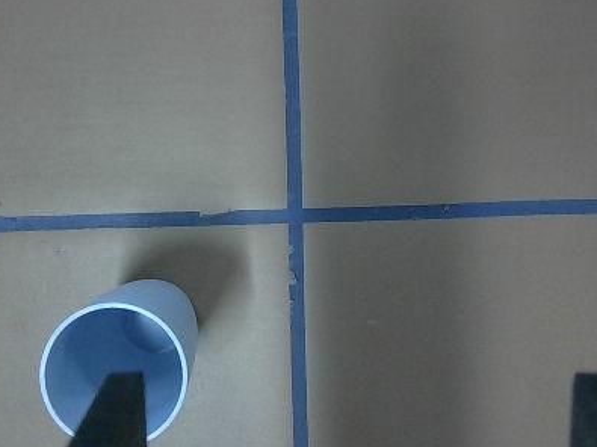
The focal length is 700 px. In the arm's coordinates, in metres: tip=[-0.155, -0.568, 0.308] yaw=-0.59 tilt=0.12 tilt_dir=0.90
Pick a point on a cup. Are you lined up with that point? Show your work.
Cup: at (138, 328)
Spot straight below the gripper: (317, 227)
Gap right in the image ≈ -0.123 m
Gap up in the image ≈ -0.067 m
Image right, in the arm's axes = (cos(yaw), sin(yaw)) = (cos(-0.59), sin(-0.59)) = (0.831, -0.556)
Image up, in the arm's axes = (-sin(yaw), cos(yaw)) = (0.556, 0.831)
Move = gap right * image right + gap up * image up = -0.123 * (0.831, -0.556) + (-0.067) * (0.556, 0.831) = (-0.139, 0.013) m
New position = tip + move = (-0.155, -0.568) + (-0.139, 0.013) = (-0.294, -0.555) m
Length of the move = sqrt((-0.139)^2 + 0.013^2) = 0.140 m
Lined up (within 0.02 m)? 0.140 >= 0.02, so no
